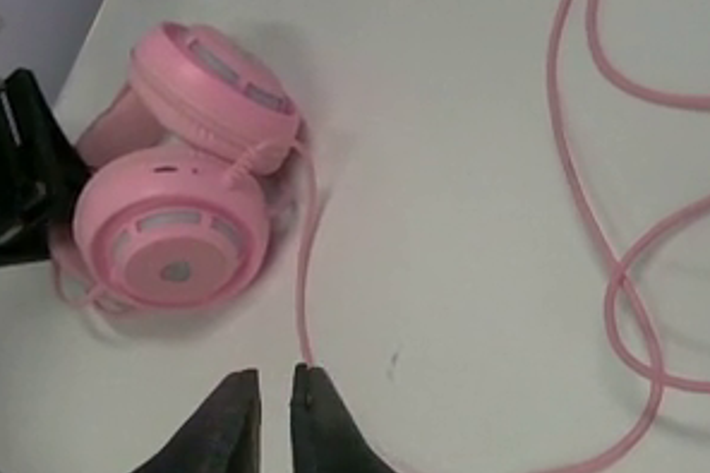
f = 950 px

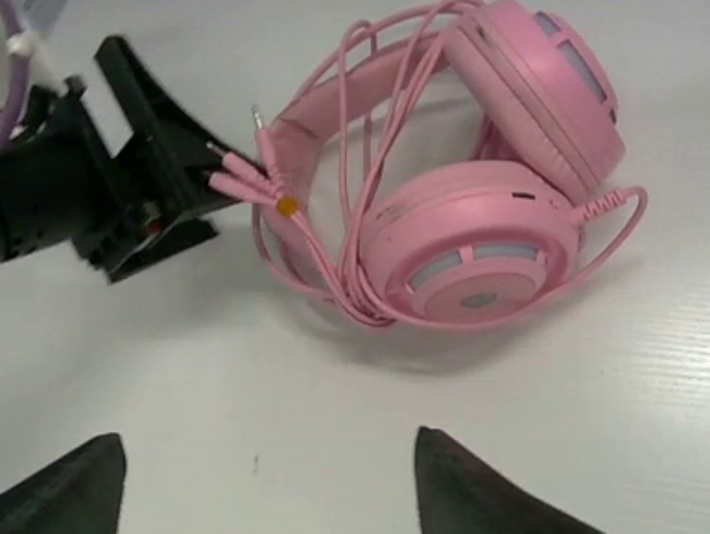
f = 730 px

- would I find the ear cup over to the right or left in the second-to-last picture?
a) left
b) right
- a
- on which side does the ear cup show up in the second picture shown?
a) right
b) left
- a
